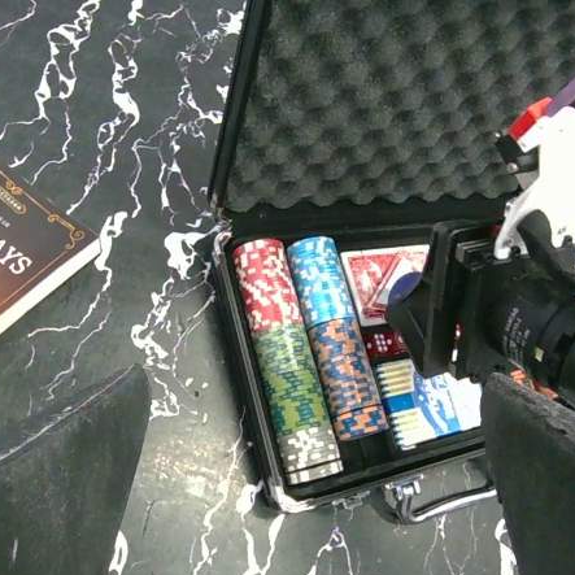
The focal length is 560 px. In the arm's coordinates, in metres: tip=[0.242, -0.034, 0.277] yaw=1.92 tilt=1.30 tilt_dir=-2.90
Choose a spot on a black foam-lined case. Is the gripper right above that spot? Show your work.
Black foam-lined case: at (380, 85)
Spot straight below the gripper: (169, 486)
Gap right in the image: about 0.089 m
Gap up in the image: about 0.241 m
Image right, in the arm's axes = (cos(yaw), sin(yaw)) = (cos(1.92), sin(1.92)) = (-0.342, 0.940)
Image up, in the arm's axes = (-sin(yaw), cos(yaw)) = (-0.940, -0.342)
Move = gap right * image right + gap up * image up = 0.089 * (-0.342, 0.940) + 0.241 * (-0.940, -0.342) = (-0.257, 0.001) m
Goal = tip + move = (0.242, -0.034) + (-0.257, 0.001) = (-0.015, -0.033) m
Length of the move = sqrt((-0.257)^2 + 0.001^2) = 0.257 m
Lined up (within 0.02 m)? 0.257 >= 0.02, so no
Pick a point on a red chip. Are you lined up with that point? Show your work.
Red chip: at (266, 286)
Spot straight below the gripper: (169, 486)
Gap right in the image: about 0.048 m
Gap up in the image: about 0.135 m
Image right, in the arm's axes = (cos(yaw), sin(yaw)) = (cos(1.92), sin(1.92)) = (-0.342, 0.940)
Image up, in the arm's axes = (-sin(yaw), cos(yaw)) = (-0.940, -0.342)
Move = gap right * image right + gap up * image up = 0.048 * (-0.342, 0.940) + 0.135 * (-0.940, -0.342) = (-0.143, -0.001) m
Goal = tip + move = (0.242, -0.034) + (-0.143, -0.001) = (0.099, -0.035) m
Length of the move = sqrt((-0.143)^2 + (-0.001)^2) = 0.143 m
Lined up (within 0.02 m)? 0.143 >= 0.02, so no
